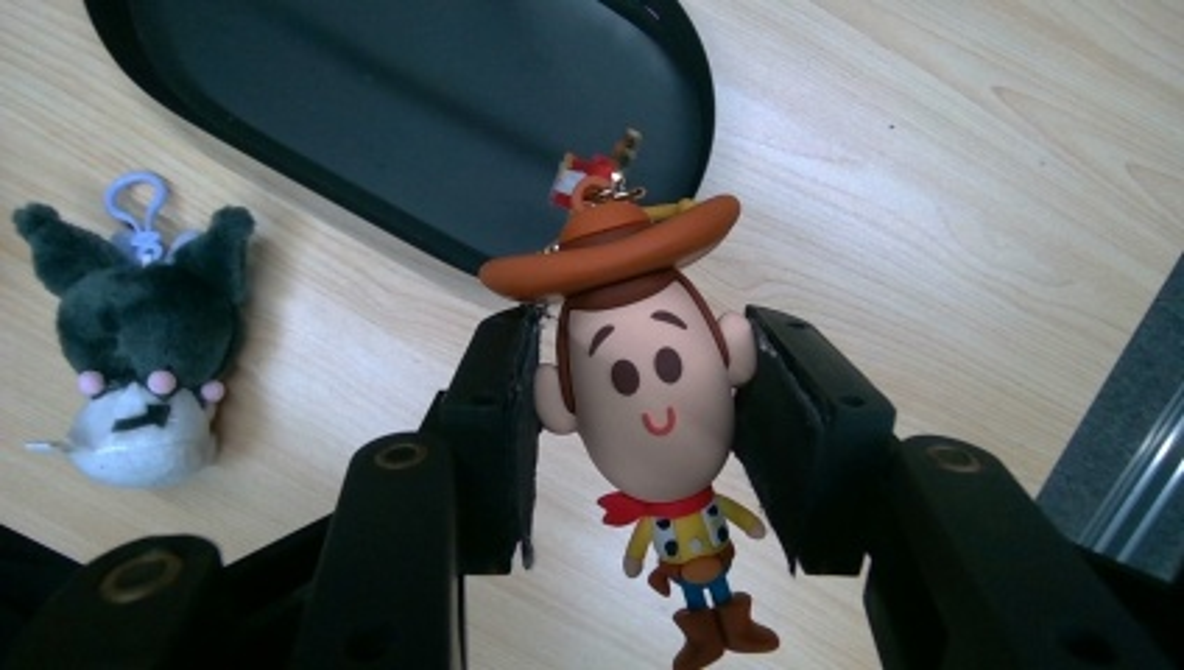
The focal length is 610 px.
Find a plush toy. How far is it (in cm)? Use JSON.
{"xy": [149, 319], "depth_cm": 25.6}
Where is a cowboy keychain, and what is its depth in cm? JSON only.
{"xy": [652, 367], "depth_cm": 8.9}
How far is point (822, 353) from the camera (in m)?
0.087
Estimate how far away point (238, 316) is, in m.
0.285
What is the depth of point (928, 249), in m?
0.297
